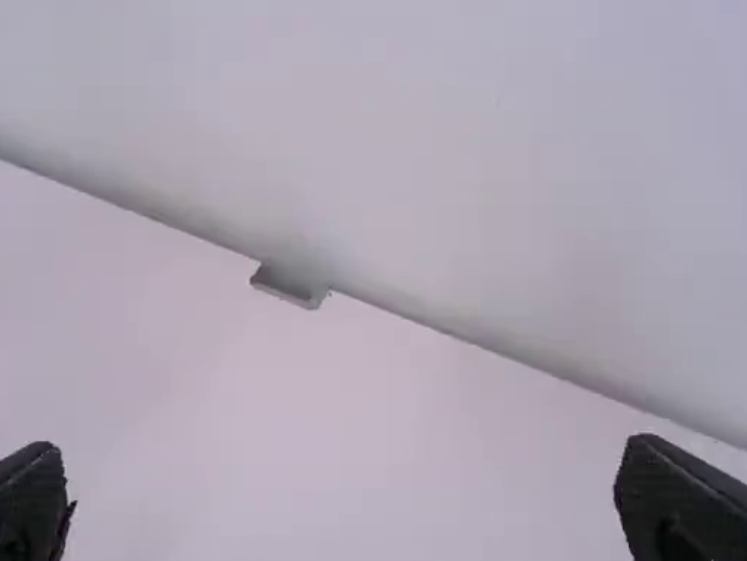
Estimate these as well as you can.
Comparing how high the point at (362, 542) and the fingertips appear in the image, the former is lower.
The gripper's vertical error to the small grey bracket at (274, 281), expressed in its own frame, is 17.0 centimetres down.
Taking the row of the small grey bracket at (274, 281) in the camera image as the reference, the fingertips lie below it.
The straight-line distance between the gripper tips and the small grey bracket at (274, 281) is 42.2 centimetres.
